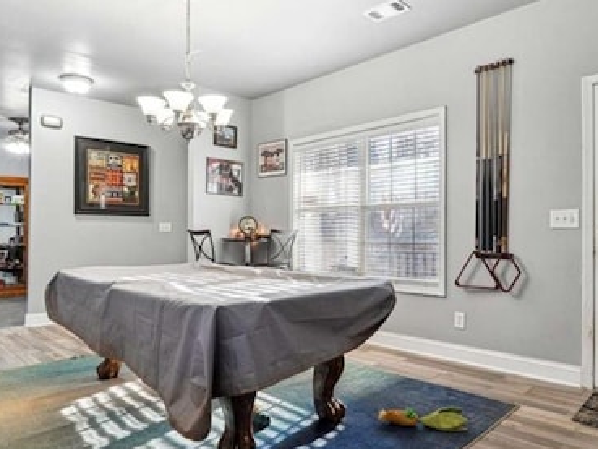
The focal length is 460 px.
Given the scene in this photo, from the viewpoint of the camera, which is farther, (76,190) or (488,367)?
(76,190)

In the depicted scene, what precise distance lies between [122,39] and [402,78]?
2336 millimetres

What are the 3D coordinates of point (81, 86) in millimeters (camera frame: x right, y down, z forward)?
(-2176, -1375, 4738)

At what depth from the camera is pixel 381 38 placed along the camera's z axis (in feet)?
12.4

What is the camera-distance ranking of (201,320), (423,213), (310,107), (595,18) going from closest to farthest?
1. (201,320)
2. (595,18)
3. (423,213)
4. (310,107)

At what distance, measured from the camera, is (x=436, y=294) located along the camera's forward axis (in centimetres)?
366

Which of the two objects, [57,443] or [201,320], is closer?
[201,320]

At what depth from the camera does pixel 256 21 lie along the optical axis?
138 inches

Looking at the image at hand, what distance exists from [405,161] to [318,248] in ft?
4.37

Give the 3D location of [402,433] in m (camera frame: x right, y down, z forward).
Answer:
(0.51, 1.04, 2.24)

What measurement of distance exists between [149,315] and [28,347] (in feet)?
9.38

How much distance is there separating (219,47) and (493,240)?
2718 mm

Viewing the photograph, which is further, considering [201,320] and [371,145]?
[371,145]

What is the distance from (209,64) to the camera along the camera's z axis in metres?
4.38

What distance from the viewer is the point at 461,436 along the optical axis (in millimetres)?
2189

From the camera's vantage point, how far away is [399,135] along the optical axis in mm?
4038

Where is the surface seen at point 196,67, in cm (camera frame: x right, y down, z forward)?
(-96, -148, 446)

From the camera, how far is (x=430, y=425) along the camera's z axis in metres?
2.28

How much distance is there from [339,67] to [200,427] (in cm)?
369

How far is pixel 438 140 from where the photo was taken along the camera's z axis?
3.73m

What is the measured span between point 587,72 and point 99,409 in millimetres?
3612

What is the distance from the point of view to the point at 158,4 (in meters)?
3.24

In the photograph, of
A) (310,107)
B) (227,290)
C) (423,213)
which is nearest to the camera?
(227,290)
